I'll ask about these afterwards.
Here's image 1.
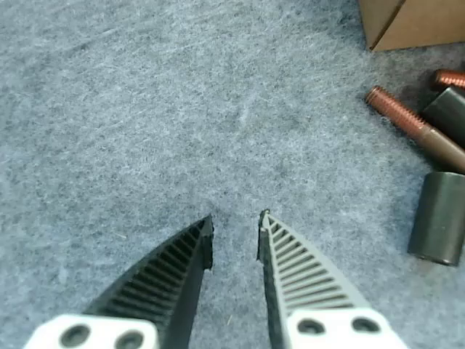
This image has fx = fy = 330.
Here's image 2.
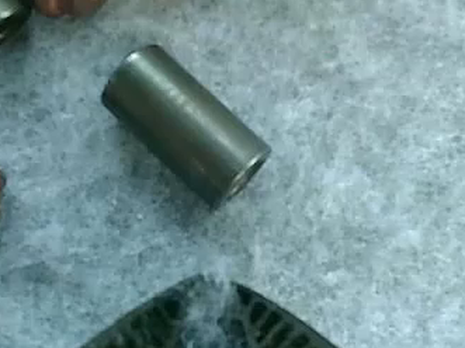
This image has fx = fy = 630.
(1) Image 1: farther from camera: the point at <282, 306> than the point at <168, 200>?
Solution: no
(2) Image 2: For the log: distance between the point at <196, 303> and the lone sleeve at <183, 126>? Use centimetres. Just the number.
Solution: 3.5
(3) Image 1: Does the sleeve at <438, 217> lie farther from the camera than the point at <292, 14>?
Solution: no
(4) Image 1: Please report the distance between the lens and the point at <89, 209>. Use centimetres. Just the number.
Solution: 14.9
